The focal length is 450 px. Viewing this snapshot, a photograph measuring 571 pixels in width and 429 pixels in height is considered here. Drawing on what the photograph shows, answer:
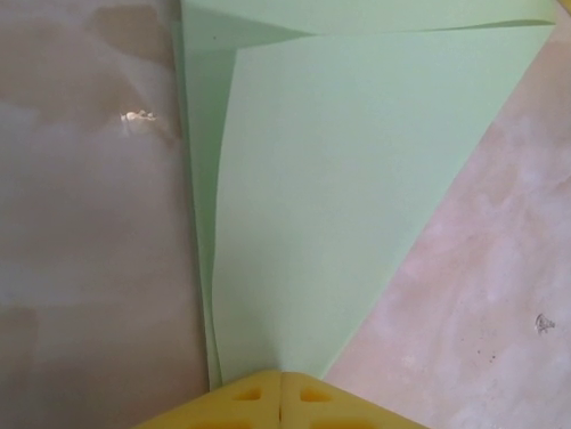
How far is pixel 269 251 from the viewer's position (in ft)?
0.283

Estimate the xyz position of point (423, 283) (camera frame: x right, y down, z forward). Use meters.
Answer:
(0.034, 0.017, 0.110)

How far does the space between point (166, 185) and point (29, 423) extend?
0.146 feet

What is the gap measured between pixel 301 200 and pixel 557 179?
0.284 feet

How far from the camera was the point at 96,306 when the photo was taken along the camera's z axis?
71 mm

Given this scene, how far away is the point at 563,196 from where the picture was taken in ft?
0.436

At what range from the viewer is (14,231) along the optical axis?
63 millimetres

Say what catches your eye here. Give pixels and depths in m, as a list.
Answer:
- paper (353, 161): 0.092 m

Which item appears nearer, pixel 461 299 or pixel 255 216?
pixel 255 216

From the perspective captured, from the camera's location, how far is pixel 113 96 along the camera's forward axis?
0.218 ft

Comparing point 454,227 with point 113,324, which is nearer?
point 113,324

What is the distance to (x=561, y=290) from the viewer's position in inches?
5.67

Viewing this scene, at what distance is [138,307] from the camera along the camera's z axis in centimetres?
7.5

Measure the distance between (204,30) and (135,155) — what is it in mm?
23

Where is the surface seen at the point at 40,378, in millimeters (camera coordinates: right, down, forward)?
(-39, 26, 69)

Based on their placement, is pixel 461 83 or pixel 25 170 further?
pixel 461 83

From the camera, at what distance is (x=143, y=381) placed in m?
0.078
